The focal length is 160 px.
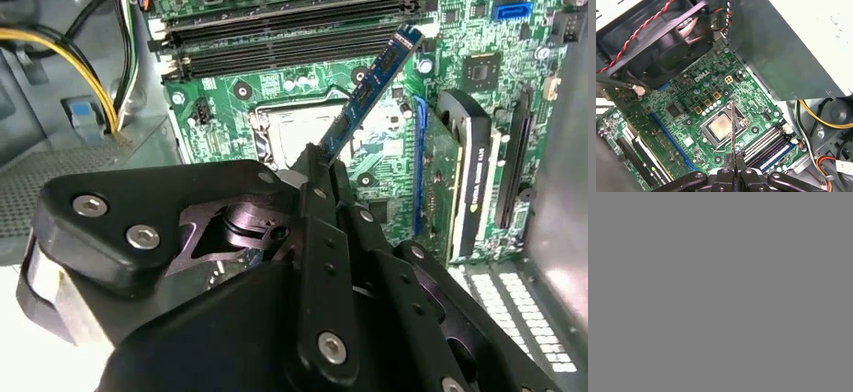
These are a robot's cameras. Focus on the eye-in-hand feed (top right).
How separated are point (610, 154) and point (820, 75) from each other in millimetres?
295

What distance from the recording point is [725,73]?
259 millimetres

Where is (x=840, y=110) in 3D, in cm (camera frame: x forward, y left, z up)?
(27.2, -20.1, -2.1)

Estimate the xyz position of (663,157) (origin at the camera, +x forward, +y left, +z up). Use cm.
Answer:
(19.0, 7.2, -7.1)

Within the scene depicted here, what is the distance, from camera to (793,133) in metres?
0.24

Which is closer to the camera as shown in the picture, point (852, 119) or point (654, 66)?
point (654, 66)

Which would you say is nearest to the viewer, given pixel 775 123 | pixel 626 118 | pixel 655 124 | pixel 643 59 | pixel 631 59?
pixel 631 59

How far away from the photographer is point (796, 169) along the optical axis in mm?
259

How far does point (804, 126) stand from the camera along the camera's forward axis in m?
0.27

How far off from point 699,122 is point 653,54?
0.14 m

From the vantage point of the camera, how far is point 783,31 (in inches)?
5.16

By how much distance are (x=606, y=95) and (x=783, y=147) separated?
24.8 centimetres

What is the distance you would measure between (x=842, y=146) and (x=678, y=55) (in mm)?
228

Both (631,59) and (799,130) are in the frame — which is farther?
(799,130)

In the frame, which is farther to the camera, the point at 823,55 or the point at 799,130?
the point at 799,130

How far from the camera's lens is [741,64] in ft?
0.86

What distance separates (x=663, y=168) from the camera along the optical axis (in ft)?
0.58

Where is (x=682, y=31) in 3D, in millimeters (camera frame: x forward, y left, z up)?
(154, 40, 65)

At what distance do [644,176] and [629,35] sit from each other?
0.21 meters

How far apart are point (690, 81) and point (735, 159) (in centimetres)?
15.6

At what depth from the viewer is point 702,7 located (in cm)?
11.6

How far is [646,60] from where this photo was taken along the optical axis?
0.483 feet

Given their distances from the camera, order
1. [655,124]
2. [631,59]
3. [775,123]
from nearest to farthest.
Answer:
[631,59]
[655,124]
[775,123]
